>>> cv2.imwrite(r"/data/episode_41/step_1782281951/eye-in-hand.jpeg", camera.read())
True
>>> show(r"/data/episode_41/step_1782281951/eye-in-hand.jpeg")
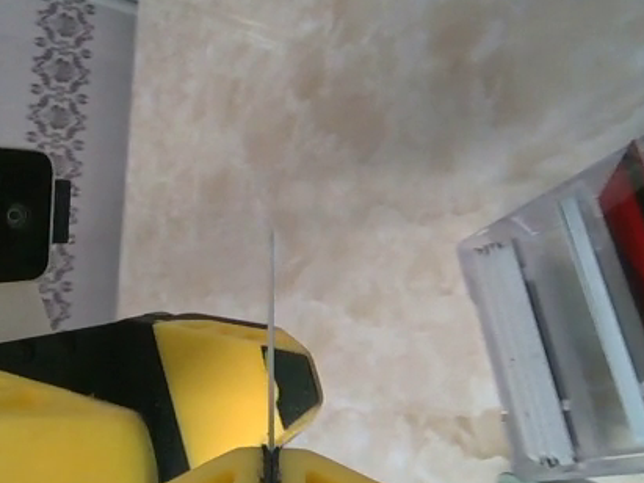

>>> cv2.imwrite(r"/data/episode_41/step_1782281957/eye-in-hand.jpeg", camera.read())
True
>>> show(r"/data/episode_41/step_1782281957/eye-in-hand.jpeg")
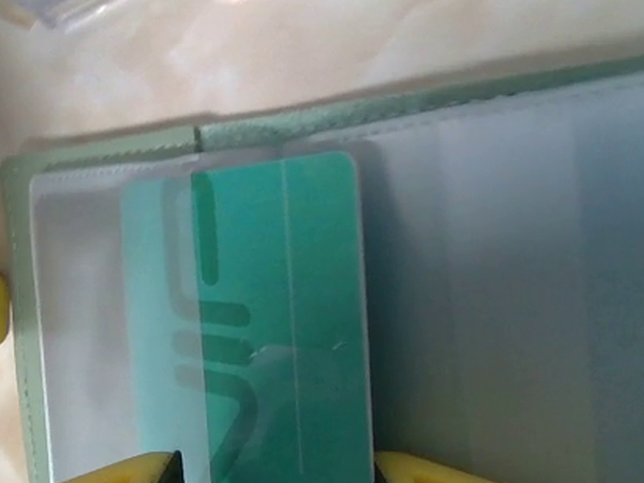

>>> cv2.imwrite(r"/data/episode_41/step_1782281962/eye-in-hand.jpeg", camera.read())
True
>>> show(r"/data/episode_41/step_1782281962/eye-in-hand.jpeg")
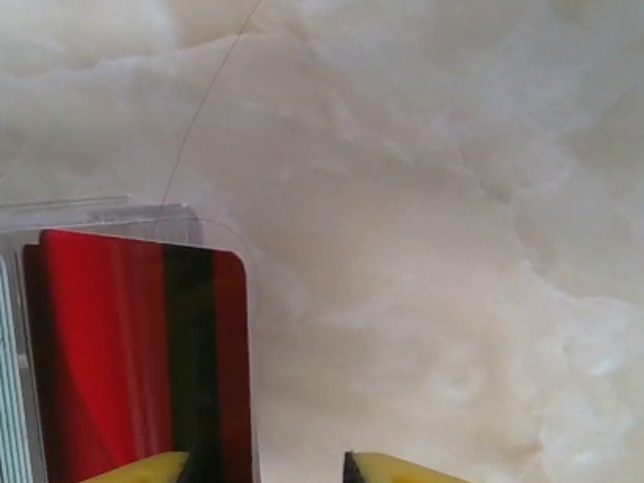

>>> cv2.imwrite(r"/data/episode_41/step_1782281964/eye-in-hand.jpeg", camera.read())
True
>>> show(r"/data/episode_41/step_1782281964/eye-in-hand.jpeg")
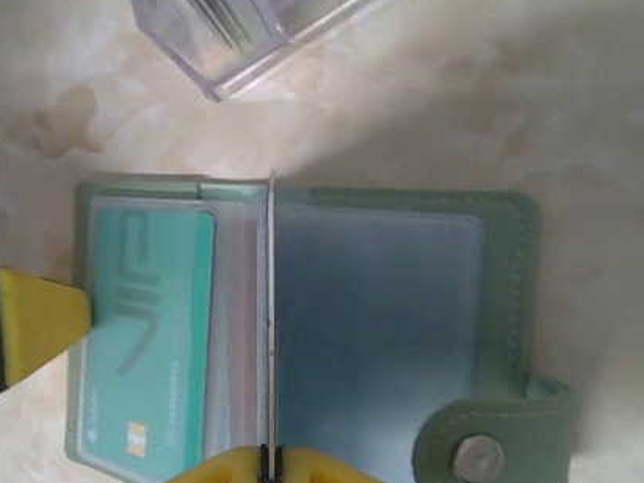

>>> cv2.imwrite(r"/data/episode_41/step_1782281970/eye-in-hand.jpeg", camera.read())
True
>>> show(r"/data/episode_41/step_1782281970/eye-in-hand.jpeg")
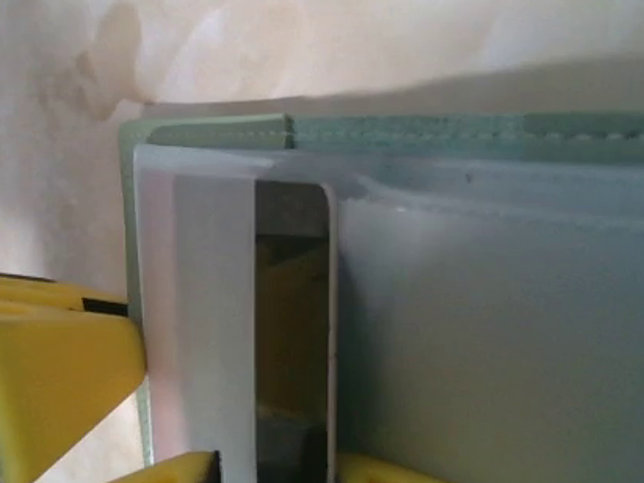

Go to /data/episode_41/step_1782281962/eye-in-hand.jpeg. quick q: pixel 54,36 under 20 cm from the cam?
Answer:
yes
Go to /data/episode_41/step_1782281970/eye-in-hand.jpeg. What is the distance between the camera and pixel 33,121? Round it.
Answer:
Pixel 33,121 sits about 20 cm away.
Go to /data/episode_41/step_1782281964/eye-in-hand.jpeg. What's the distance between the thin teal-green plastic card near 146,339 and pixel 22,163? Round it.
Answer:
Close to 11 cm.
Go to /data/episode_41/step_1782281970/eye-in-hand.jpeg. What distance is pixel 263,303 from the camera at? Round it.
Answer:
Maybe 8 cm.
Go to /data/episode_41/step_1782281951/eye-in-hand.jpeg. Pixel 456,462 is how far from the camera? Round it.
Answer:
It's 33 cm away.
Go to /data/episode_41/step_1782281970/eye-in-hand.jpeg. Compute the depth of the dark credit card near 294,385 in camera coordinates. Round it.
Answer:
The dark credit card near 294,385 sits about 8 cm away.
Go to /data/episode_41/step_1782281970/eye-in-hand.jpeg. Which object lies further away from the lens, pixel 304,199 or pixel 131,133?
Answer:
Pixel 131,133 is farther.
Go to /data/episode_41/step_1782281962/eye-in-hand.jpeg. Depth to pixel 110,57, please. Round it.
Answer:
About 15 cm.
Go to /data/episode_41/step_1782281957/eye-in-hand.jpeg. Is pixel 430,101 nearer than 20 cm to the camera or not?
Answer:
yes
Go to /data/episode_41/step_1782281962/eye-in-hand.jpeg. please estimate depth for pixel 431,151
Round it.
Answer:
Its depth is about 16 cm.
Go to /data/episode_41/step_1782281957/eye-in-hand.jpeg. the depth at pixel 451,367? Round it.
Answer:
About 9 cm.
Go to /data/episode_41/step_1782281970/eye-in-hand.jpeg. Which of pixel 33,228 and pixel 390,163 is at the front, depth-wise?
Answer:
Pixel 390,163, I think.
